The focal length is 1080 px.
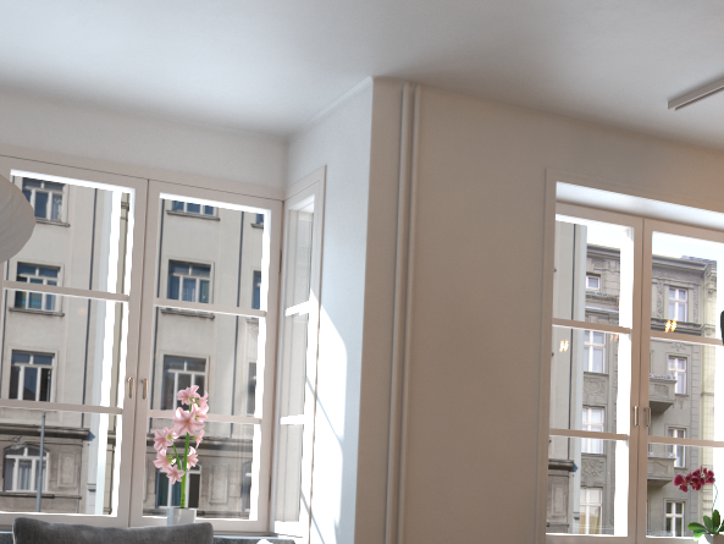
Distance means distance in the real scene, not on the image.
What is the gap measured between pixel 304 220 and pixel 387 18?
2666cm

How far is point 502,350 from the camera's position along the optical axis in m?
4.79

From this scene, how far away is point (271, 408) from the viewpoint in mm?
5263

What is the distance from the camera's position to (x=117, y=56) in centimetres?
459

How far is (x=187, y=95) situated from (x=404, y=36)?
1186 mm

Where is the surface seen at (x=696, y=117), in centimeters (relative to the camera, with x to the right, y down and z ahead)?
(151, -68, 506)

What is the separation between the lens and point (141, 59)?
4606 millimetres

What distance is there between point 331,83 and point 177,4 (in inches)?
35.7

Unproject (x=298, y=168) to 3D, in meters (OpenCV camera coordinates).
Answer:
(-0.31, -0.50, 5.37)

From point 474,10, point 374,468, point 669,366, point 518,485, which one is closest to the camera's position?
point 474,10

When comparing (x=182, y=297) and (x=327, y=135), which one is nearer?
(x=327, y=135)

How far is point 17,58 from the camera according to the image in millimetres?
4634

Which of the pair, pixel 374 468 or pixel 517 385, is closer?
pixel 374 468

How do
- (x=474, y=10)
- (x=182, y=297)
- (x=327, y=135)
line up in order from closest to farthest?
(x=474, y=10)
(x=327, y=135)
(x=182, y=297)

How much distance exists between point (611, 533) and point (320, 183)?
180 ft

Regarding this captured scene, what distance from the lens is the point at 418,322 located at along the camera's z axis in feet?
15.2

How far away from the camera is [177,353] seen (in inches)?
2156

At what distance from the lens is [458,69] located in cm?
460

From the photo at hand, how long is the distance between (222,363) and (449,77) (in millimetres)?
50967

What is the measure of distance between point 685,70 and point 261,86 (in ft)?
5.80

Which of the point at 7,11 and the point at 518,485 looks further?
the point at 518,485

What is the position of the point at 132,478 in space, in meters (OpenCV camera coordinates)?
(-1.07, 0.95, 4.91)

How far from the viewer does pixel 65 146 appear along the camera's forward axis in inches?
198
